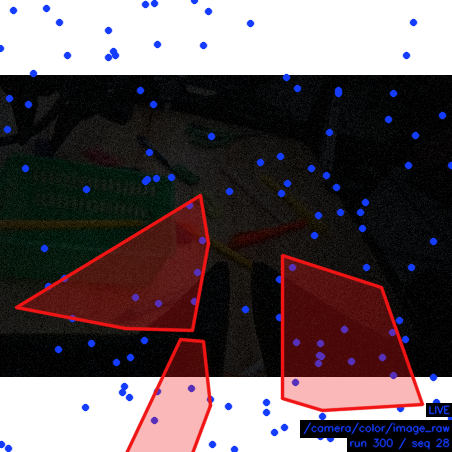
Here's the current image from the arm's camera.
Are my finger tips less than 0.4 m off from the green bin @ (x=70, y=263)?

yes

